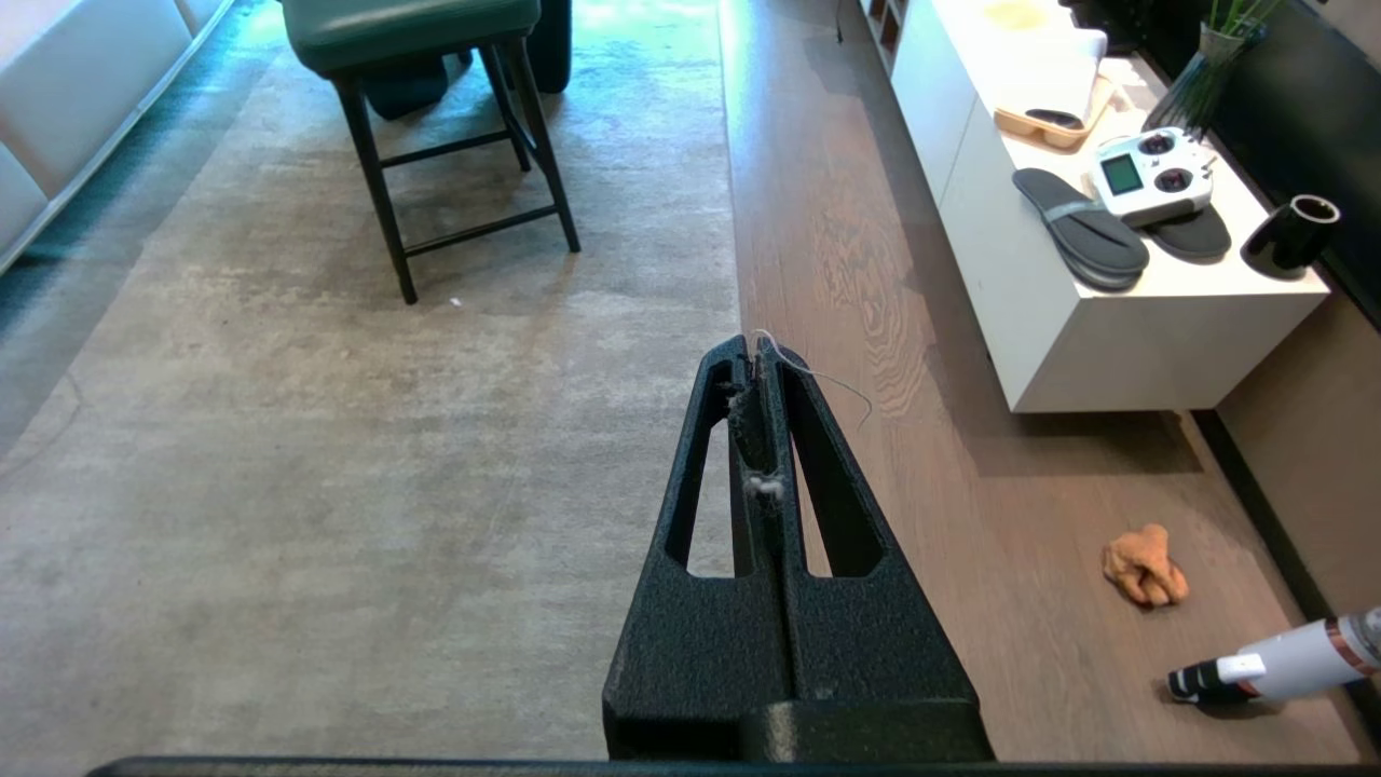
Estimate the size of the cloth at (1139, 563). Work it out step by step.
Real size ≈ 12.4 cm
Opposite edges: (1127, 532), (1156, 606)
Apparent size = √((1156 - 1127)² + (606 - 532)²) = 79 px
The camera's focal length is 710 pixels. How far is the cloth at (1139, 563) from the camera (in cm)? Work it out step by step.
Depth = focal length × real size / apparent size = 710 × 12.4 / 79 = 111.4 cm
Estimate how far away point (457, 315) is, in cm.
157.7
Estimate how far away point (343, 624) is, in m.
1.16
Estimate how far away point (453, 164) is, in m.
1.91
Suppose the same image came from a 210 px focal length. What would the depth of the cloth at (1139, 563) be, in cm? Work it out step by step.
Depth = focal length × real size / apparent size = 210 × 12.4 / 79 = 33.0 cm
